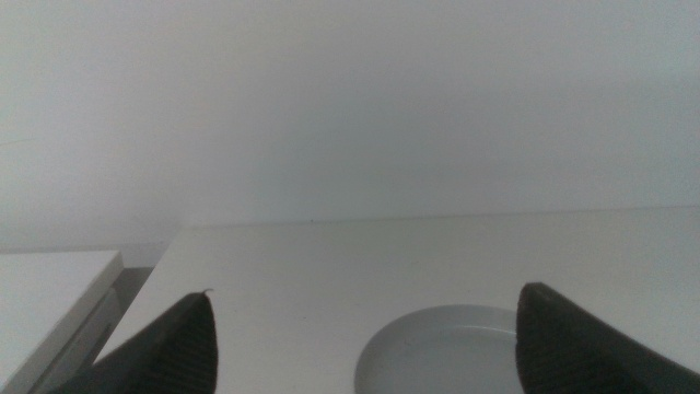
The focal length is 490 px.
Which way is the light grey bowl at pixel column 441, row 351 from the fingertips, left or right, and how far? (Unit: mm) Digits only. Positive means right.
Answer: +72
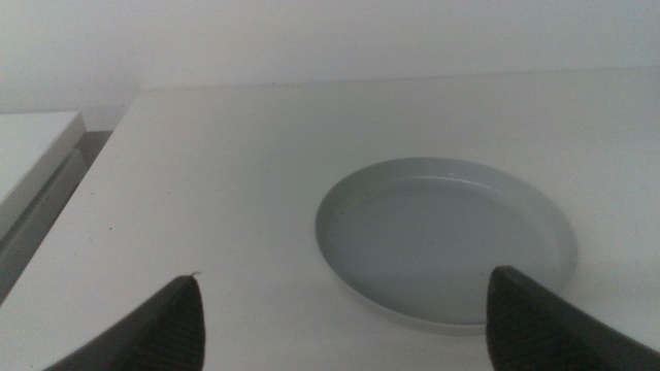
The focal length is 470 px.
Which way is the light grey bowl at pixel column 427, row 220 from the fingertips, left or right, and how far? (Unit: mm) Digits only. Positive means right.
Answer: +74
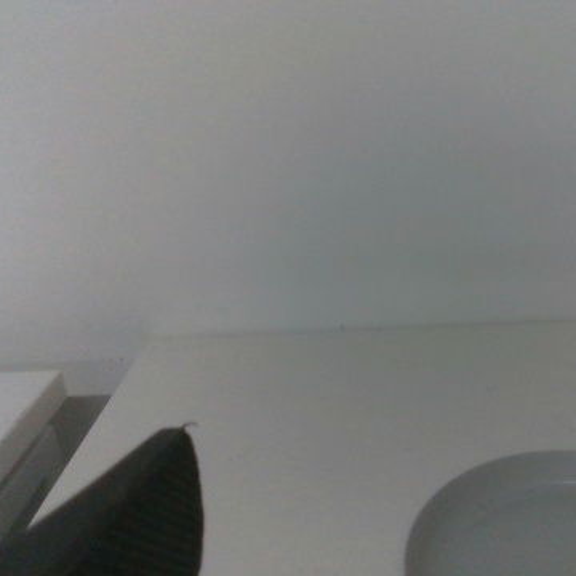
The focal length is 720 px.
Which way is the light grey bowl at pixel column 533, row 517 from the fingertips, left or right, and how far? (Unit: mm) Digits only. Count right as positive.
Answer: +74
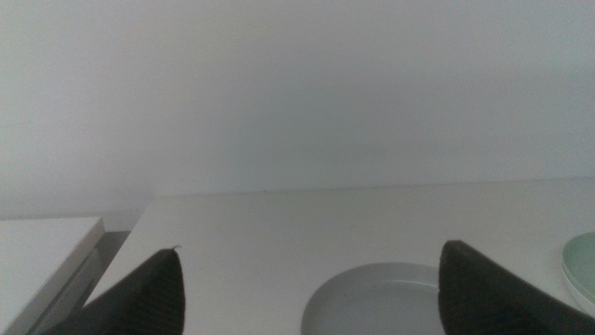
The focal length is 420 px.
Which way is the light grey bowl at pixel column 376, row 299 from the fingertips, left or right, and how far? (Unit: mm) Digits only. Positive means right.
Answer: +74
